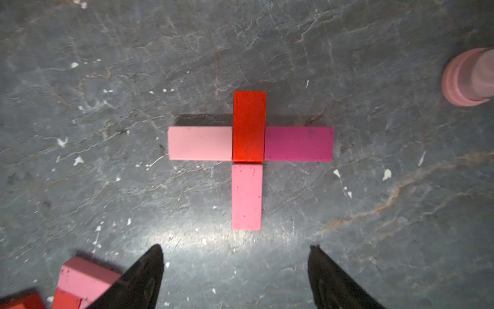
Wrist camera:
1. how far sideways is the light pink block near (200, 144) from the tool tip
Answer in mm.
36 mm left
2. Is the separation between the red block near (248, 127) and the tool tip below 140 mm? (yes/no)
Yes
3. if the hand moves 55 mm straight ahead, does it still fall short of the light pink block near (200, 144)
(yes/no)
Yes
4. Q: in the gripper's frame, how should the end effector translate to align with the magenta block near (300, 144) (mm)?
54 mm right and 27 mm up
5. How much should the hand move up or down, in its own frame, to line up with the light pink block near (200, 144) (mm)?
25 mm up
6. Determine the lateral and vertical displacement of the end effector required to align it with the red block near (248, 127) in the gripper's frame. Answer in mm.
8 mm right and 39 mm up
